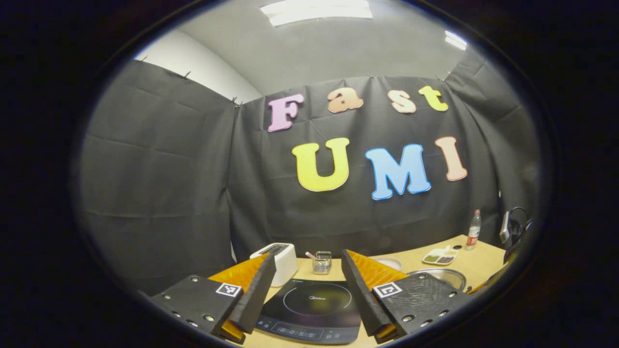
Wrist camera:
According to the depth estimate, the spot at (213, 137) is 954 millimeters from the camera.
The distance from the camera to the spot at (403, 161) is 778 millimeters.
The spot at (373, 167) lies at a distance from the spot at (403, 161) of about 191 millimeters.
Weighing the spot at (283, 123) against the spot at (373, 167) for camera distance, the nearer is the spot at (373, 167).
